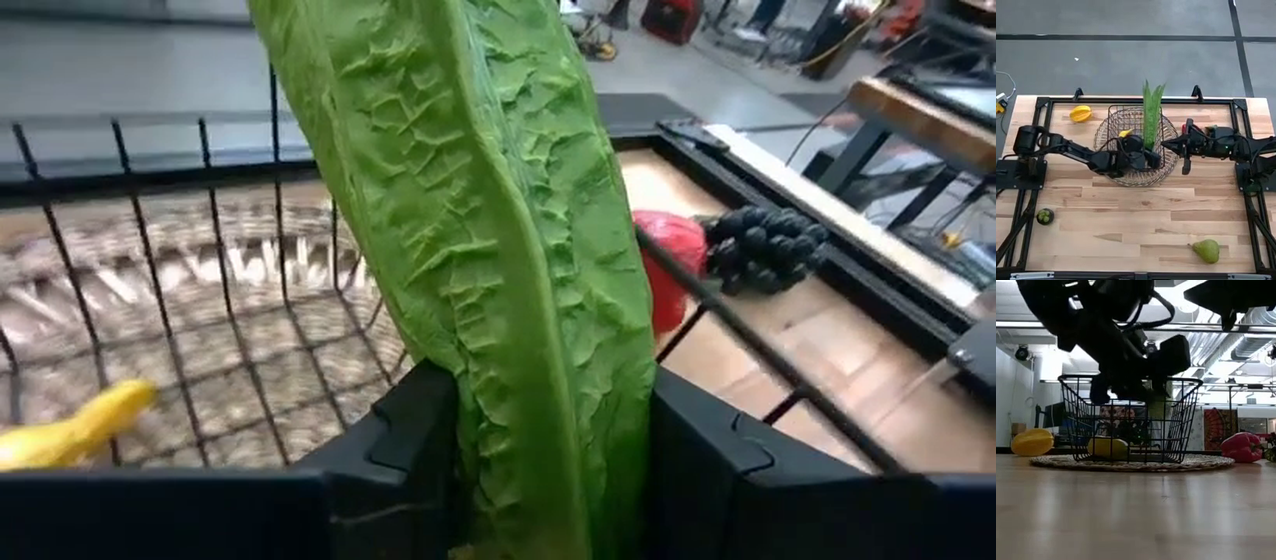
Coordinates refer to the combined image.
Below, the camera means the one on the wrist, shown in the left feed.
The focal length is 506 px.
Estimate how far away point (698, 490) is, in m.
0.067
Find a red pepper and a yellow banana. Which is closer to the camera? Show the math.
Red pepper: pixel (666, 302), depth: about 29.3 cm
Yellow banana: pixel (70, 428), depth: about 16.0 cm
Comparison: 16.0 < 29.3
Answer: yellow banana
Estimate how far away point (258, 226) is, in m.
0.284
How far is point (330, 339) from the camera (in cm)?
24.7
